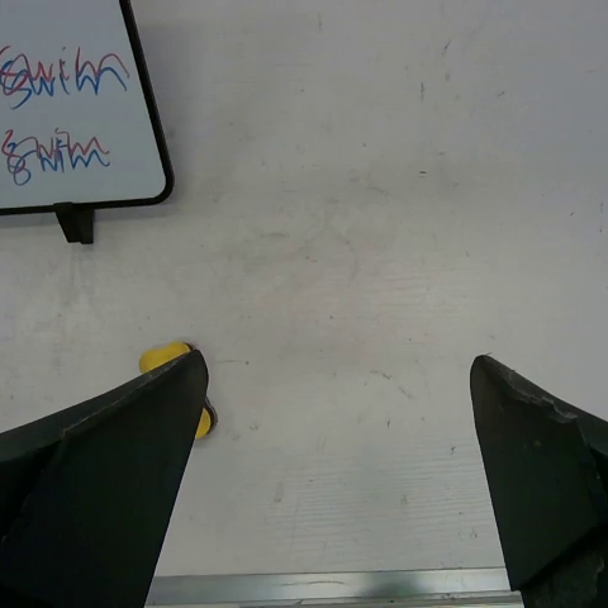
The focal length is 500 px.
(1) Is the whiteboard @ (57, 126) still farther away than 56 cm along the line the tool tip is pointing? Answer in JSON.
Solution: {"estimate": false}
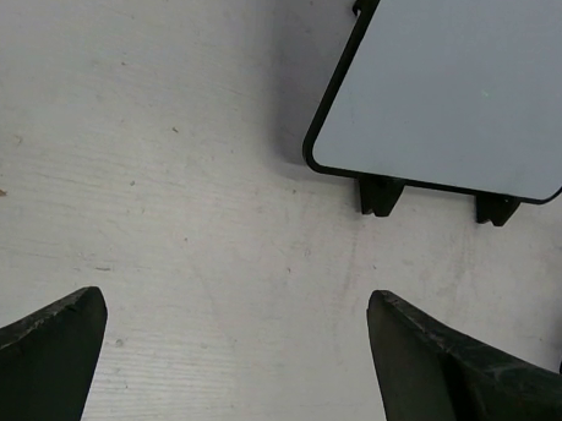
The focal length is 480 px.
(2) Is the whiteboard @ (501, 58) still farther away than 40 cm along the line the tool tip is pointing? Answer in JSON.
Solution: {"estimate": false}
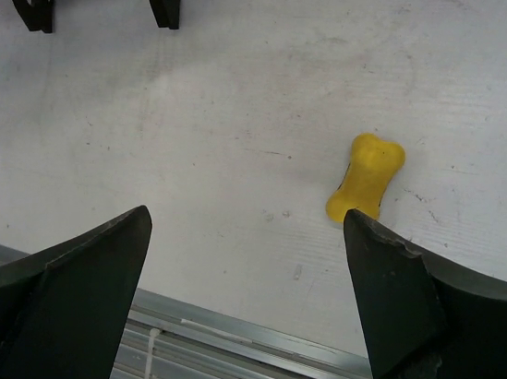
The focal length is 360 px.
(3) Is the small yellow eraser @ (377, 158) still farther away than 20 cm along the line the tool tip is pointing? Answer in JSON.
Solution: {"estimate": false}
